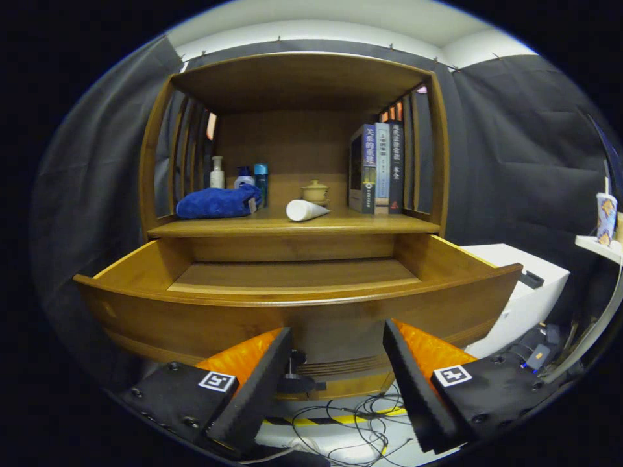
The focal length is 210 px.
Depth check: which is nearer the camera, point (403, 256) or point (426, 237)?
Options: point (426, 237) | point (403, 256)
point (426, 237)
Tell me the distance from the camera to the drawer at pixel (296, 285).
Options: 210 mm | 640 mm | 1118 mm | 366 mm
366 mm
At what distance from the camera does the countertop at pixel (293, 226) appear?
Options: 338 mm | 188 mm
338 mm
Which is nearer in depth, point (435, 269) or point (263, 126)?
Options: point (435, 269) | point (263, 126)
point (435, 269)
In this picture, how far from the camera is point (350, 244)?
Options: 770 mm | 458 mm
458 mm
